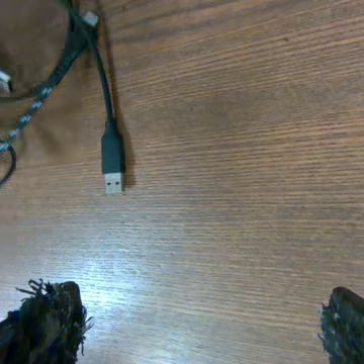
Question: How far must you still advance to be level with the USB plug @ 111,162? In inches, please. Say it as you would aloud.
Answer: Five inches

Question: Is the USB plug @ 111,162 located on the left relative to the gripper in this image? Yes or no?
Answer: Yes

